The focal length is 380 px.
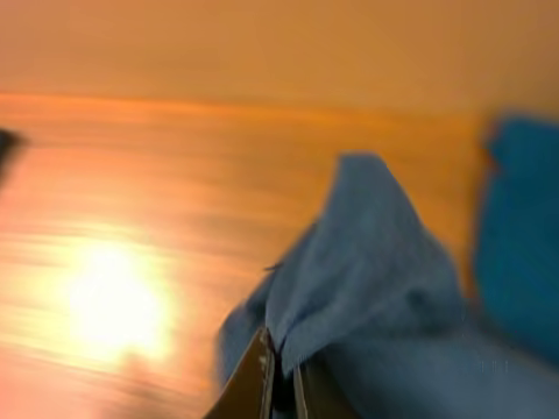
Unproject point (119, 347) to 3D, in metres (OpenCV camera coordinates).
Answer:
(-0.183, 0.158, 0.435)

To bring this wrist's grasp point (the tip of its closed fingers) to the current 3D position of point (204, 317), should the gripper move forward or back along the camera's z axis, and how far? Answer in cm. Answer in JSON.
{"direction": "forward", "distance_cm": 34.0}

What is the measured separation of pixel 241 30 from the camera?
433mm

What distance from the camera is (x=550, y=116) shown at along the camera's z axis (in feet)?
1.496

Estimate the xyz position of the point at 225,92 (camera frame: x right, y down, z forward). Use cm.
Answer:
(-7.7, -16.8, 54.4)

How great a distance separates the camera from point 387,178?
1.532 feet

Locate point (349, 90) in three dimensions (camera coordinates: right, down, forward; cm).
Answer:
(9.2, -15.5, 48.9)

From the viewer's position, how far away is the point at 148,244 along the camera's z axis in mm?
486

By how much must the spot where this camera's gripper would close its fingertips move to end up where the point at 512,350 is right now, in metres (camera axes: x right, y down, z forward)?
(0.217, 0.099, 0.252)

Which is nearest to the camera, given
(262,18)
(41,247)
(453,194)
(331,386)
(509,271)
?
(331,386)

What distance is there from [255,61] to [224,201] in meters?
0.183

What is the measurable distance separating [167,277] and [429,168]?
353mm

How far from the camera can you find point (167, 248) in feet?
1.576

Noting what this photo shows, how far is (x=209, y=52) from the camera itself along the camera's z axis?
477 millimetres

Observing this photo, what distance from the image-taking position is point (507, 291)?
37.3 cm

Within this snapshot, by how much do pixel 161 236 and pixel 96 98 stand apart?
290mm

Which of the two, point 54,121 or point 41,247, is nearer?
point 41,247

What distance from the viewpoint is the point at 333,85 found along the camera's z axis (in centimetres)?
48.6

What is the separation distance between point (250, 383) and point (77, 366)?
0.457 m

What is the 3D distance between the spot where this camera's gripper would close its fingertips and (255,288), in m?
0.353

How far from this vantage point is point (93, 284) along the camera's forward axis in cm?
47.5

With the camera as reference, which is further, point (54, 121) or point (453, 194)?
point (54, 121)

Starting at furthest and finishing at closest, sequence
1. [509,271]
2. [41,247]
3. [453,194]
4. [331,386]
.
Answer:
1. [41,247]
2. [453,194]
3. [509,271]
4. [331,386]

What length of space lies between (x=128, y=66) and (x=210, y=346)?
393 millimetres

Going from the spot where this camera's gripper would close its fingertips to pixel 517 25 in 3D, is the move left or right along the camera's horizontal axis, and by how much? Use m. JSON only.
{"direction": "right", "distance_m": 0.228}

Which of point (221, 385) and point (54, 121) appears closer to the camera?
point (221, 385)

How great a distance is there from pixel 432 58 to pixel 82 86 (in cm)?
51.7
